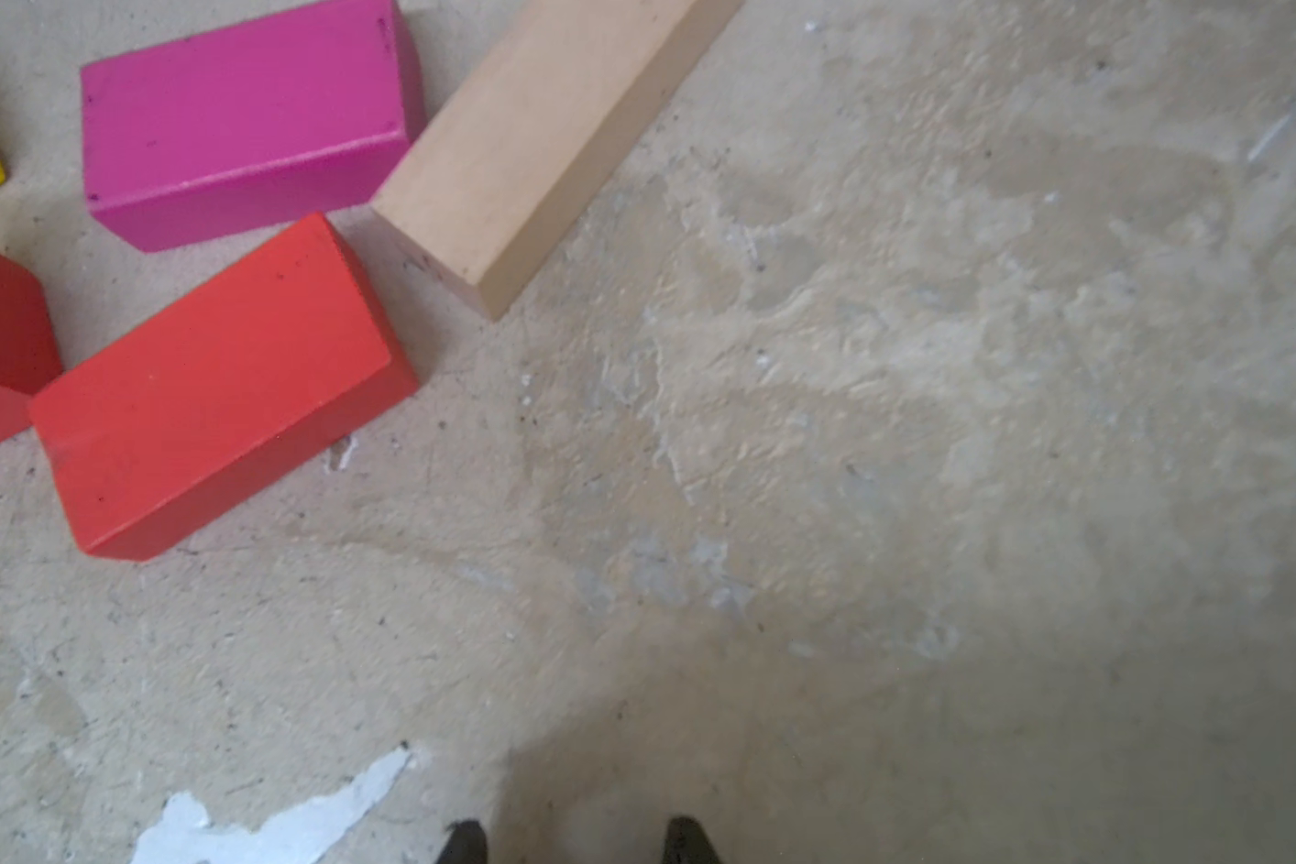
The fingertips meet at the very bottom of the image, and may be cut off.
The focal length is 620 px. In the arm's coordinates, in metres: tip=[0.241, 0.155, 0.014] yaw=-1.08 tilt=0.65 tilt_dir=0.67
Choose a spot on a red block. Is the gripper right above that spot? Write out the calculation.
Red block: at (269, 362)
Going straight down, the gripper lands at: (568, 844)
Offset right in the picture ≈ -0.048 m
Offset up in the picture ≈ 0.074 m
Picture right, in the arm's axes = (cos(yaw), sin(yaw)) = (cos(-1.08), sin(-1.08)) = (0.471, -0.882)
Picture up, in the arm's axes = (-sin(yaw), cos(yaw)) = (0.882, 0.471)
Move = offset right × picture right + offset up × picture up = -0.048 × (0.471, -0.882) + 0.074 × (0.882, 0.471) = (0.043, 0.077) m
New position = tip + move = (0.241, 0.155) + (0.043, 0.077) = (0.284, 0.232) m
Length of the move = √(0.043² + 0.077²) = 0.088 m
Lined up (within 0.02 m)? 0.088 ≥ 0.02, so no
